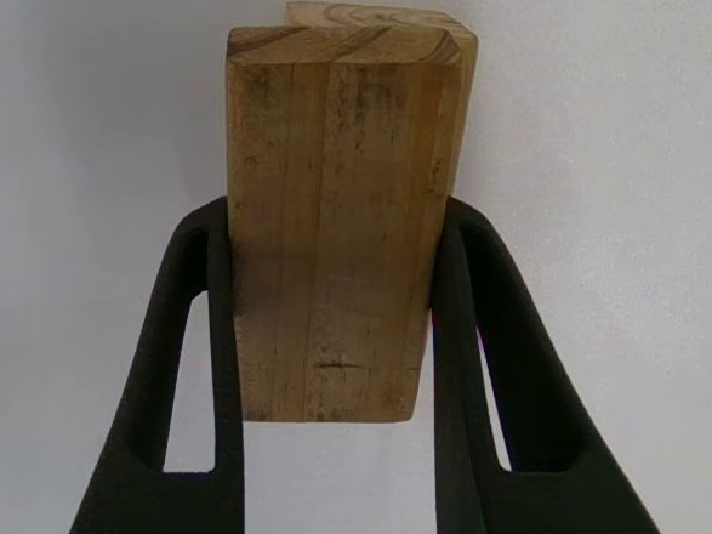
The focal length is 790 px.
Is the spot at (340, 473) or is the thin flat tan wooden plank at (335, 216) the farther one from the camera?
The spot at (340, 473).
Please report the distance between the lens and the spot at (36, 521). I need it in inches.
Approximately 8.7 inches.
I need to know: is the spot at (271, 368) nearer the camera than the spot at (49, 171) is?
Yes.
How far back from the lens is the spot at (30, 101)? I need it in inches.
Approximately 6.7 inches.
